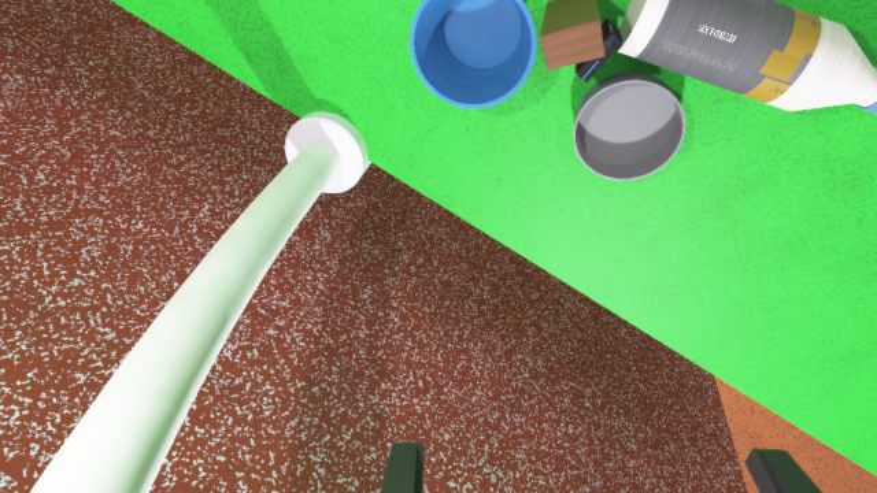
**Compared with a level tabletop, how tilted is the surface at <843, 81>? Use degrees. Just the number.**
27

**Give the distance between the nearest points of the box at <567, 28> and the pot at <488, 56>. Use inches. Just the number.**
0.3

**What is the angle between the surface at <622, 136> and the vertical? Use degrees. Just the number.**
90

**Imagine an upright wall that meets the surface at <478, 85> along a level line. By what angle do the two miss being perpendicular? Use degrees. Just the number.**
77

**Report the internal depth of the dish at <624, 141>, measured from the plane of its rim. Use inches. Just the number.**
1.1

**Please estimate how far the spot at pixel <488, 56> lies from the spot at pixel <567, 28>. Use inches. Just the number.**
5.7

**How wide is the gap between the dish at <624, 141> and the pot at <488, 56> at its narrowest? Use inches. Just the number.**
2.6

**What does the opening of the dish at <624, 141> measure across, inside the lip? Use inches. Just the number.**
3.6

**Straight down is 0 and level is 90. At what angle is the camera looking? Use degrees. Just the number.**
37

